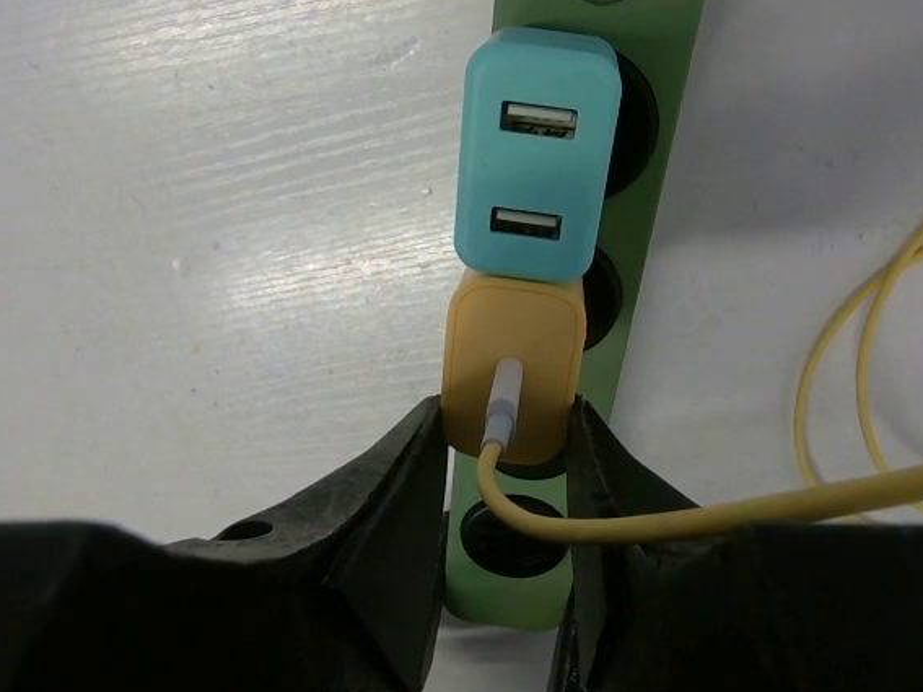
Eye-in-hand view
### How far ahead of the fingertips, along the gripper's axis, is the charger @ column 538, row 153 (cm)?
1.6cm

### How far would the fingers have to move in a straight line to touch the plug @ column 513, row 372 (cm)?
2.3cm

